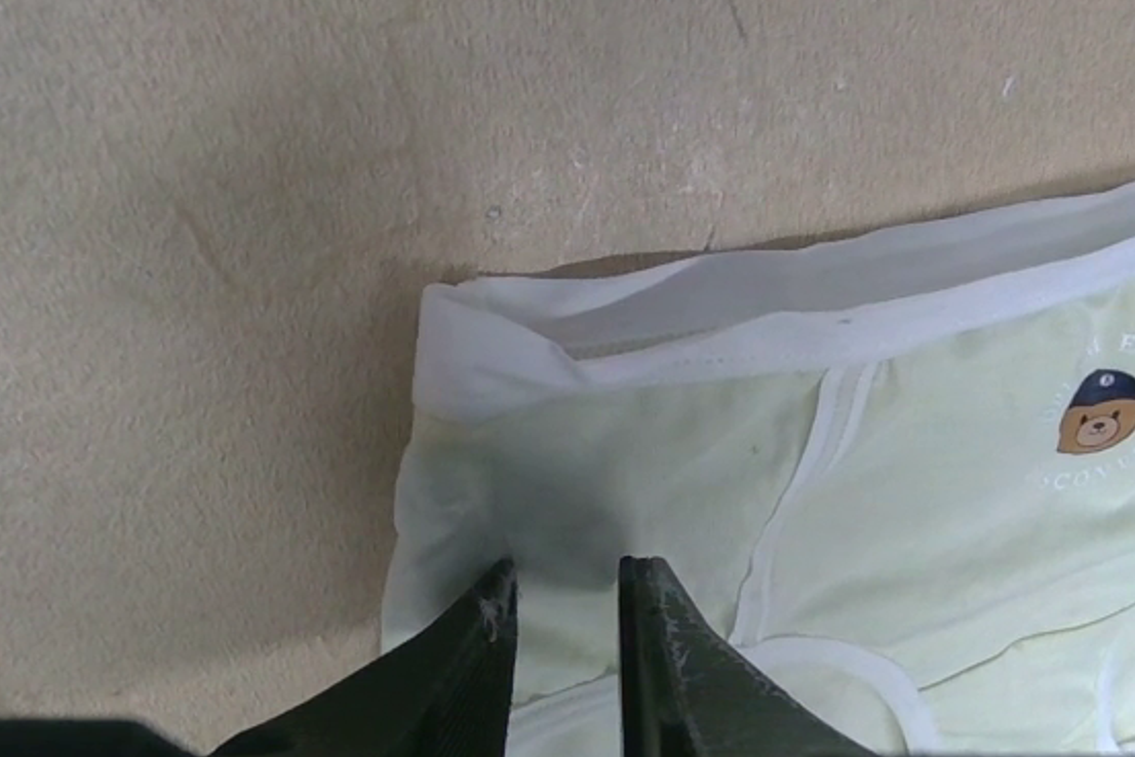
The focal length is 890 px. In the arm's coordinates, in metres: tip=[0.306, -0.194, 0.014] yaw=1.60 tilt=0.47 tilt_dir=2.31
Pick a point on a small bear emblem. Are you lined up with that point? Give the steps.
Small bear emblem: at (1109, 401)
Where the gripper would land: (574, 558)
Error right in the image ≈ 0.117 m
Error up in the image ≈ 0.011 m
Image right, in the arm's axes = (cos(yaw), sin(yaw)) = (cos(1.60), sin(1.60)) = (-0.029, 1.000)
Image up, in the arm's axes = (-sin(yaw), cos(yaw)) = (-1.000, -0.029)
Move = error right × image right + error up × image up = 0.117 × (-0.029, 1.000) + 0.011 × (-1.000, -0.029) = (-0.014, 0.117) m
Target = tip + move = (0.306, -0.194) + (-0.014, 0.117) = (0.292, -0.077) m
Length of the move = √((-0.014)² + 0.117²) = 0.118 m
Lined up (within 0.02 m)? 0.118 ≥ 0.02, so no
